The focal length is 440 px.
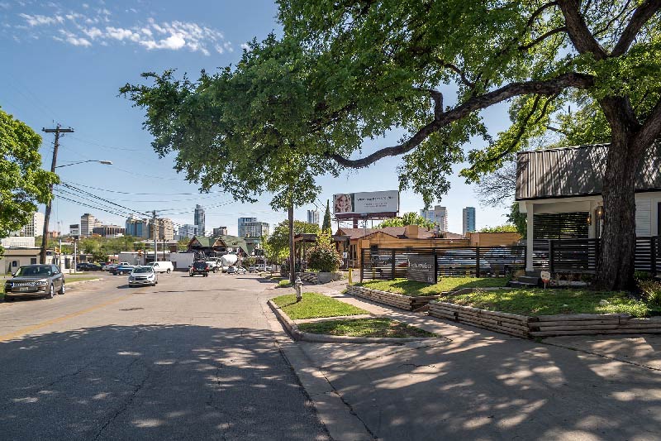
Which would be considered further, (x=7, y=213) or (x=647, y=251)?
(x=7, y=213)

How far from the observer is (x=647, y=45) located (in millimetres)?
10602

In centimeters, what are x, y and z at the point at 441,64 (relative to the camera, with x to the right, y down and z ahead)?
(313, -440, 1239)

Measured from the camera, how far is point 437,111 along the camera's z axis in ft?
39.0

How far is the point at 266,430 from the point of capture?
174 inches

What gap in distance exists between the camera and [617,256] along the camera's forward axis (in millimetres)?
10914

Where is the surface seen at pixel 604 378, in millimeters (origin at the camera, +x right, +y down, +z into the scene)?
(3398, 1958, 5449)

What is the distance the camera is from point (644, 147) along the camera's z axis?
35.8 ft

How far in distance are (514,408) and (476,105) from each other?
320 inches

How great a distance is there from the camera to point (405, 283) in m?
17.8

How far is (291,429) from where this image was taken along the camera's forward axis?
4.48 m

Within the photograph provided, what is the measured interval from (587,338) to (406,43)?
815cm

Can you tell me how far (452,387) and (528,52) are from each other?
12764 millimetres

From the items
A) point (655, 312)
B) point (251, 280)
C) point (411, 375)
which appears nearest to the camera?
point (411, 375)

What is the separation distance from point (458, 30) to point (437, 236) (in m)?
45.8

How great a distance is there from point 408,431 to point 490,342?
405cm

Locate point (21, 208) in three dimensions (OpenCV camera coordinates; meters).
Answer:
(-14.51, -0.58, 20.66)

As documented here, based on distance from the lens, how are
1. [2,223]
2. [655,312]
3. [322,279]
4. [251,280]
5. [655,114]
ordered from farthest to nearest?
1. [251,280]
2. [322,279]
3. [2,223]
4. [655,114]
5. [655,312]

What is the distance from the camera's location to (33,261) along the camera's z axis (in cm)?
6550

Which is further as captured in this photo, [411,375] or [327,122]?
[327,122]

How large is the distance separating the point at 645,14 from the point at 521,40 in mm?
2894

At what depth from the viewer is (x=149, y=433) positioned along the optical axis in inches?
167

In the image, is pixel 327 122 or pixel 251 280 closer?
pixel 327 122
